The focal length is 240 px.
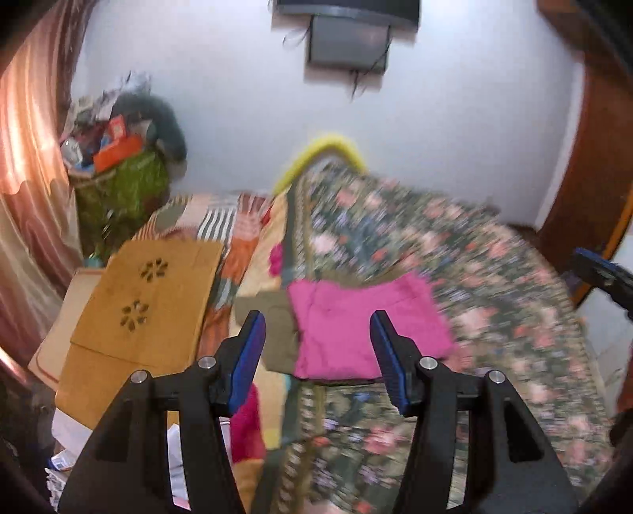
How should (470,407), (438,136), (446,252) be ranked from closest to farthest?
(470,407)
(446,252)
(438,136)

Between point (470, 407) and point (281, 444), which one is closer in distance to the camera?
point (470, 407)

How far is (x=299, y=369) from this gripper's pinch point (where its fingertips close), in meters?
0.219

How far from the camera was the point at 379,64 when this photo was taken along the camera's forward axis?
0.907 metres

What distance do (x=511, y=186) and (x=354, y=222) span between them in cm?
180.0

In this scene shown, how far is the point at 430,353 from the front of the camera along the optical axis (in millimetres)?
300

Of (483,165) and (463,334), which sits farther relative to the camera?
(483,165)

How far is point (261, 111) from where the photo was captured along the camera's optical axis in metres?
1.110

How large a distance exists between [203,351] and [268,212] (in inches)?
17.10

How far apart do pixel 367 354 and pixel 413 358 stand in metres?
0.259

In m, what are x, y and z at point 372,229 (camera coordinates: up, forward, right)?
(0.058, 0.544, 0.125)

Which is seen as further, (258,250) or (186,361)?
(258,250)

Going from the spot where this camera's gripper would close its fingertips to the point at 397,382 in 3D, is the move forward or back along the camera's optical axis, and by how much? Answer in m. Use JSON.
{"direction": "back", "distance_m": 0.054}

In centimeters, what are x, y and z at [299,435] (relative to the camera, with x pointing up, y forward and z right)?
(-23.2, 24.9, -2.4)

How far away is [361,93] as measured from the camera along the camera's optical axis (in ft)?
3.531

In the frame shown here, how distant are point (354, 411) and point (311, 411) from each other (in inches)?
2.46

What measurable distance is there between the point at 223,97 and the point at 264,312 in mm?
1207

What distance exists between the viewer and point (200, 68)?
2.944 feet

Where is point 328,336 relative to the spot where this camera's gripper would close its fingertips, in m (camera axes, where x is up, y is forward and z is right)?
(-0.083, 0.206, 0.015)

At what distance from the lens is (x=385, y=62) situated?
2.949ft

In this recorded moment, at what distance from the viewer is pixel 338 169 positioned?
2.241 ft

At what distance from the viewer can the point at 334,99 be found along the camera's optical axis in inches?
43.10

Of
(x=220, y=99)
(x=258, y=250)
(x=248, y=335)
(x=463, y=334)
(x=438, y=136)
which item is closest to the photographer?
(x=248, y=335)

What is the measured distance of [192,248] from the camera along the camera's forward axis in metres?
0.553

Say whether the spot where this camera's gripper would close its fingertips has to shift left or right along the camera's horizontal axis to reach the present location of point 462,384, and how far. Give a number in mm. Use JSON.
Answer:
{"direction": "right", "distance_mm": 53}

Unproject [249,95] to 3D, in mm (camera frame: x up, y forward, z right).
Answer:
(835, 1042, -360)

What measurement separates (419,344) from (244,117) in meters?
1.301
